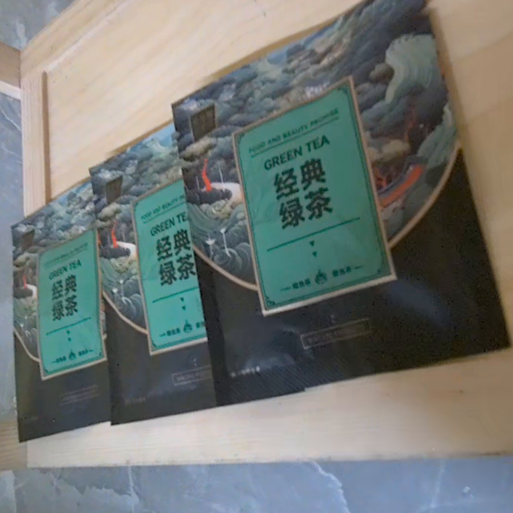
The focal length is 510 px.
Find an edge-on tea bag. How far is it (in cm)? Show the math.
Location: (347, 282)
Edge pixels: (292, 43), (365, 373)
Span in pixels = √((365 − 292)² + (373 − 43)²) = 338 px
Actual span ≈ 9.0 cm
Depth = focal length × actual span ÷ span in pixels = 510 × 9.0 ÷ 338 = 13.6 cm
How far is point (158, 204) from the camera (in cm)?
17.3
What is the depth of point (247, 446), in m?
0.148
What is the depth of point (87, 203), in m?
0.204
